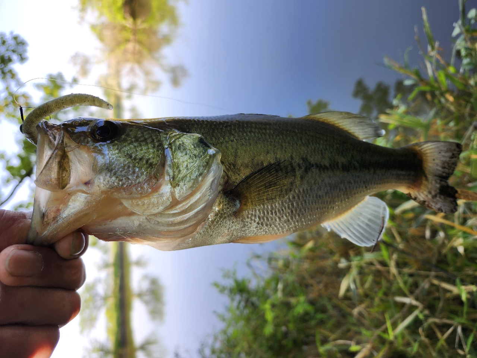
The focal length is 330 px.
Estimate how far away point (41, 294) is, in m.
0.244
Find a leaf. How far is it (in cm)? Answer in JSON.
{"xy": [427, 30], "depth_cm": 58.8}
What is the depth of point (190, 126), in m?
0.260
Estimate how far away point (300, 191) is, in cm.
28.5
